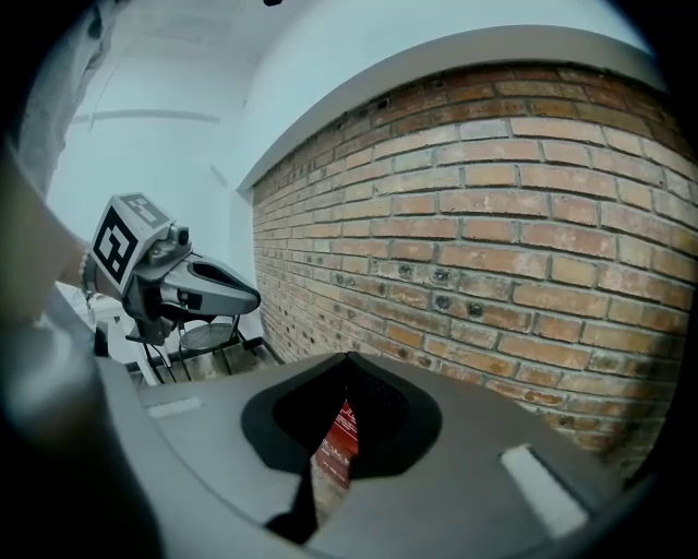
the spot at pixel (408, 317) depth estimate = 42.6 centimeters
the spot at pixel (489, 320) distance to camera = 28.9 centimeters
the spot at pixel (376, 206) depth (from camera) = 45.2 centimeters
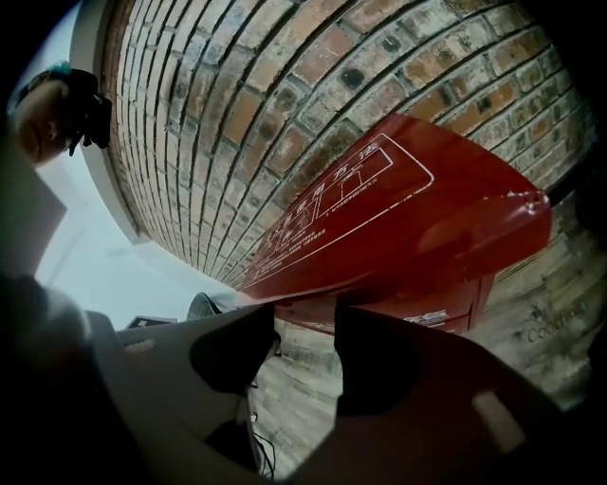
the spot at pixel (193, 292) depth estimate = 104.6 centimeters
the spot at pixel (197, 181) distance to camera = 36.1 centimeters
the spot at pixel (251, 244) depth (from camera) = 55.5 centimeters
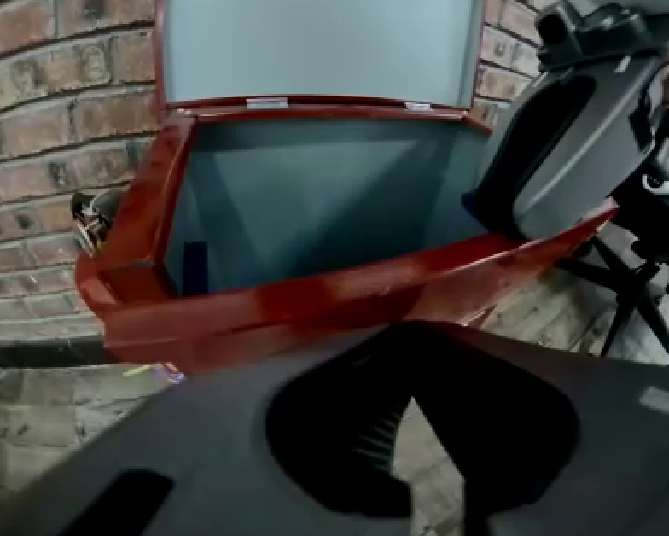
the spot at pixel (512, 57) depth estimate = 26.3 centimeters
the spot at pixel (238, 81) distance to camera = 19.4 centimeters
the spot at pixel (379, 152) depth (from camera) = 28.5 centimeters
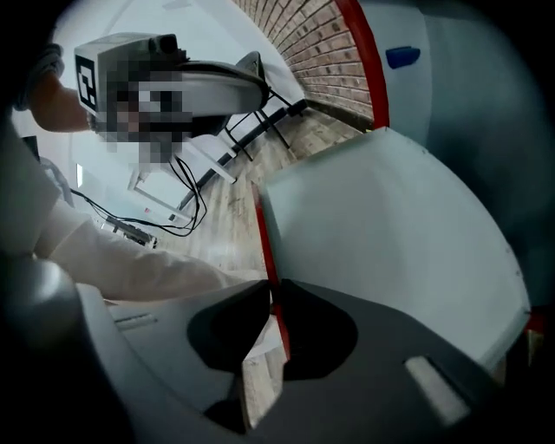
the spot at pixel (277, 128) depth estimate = 112.2 centimeters
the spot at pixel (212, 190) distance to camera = 135.6 centimeters
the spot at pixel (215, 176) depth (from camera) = 153.1 centimeters
